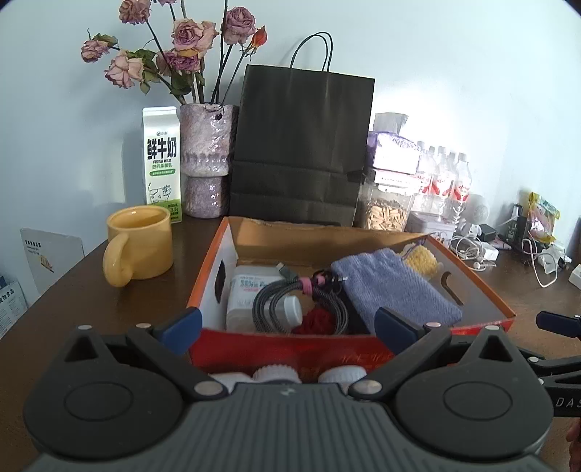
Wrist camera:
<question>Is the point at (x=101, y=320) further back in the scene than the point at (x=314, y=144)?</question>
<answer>no</answer>
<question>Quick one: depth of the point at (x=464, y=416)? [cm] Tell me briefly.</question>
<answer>It's roughly 4.1 centimeters from the lens.</answer>
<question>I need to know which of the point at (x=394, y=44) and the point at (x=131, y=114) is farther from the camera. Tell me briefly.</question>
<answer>That's the point at (x=131, y=114).</answer>
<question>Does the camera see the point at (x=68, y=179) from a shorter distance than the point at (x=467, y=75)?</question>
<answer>no</answer>
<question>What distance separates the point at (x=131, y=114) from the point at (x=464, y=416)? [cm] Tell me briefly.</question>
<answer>About 78.7 centimeters apart.</answer>
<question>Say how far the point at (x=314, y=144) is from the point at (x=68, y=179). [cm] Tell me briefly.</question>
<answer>Just about 76.6 centimeters.</answer>
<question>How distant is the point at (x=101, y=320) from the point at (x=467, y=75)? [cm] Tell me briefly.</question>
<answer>89.9 centimeters</answer>
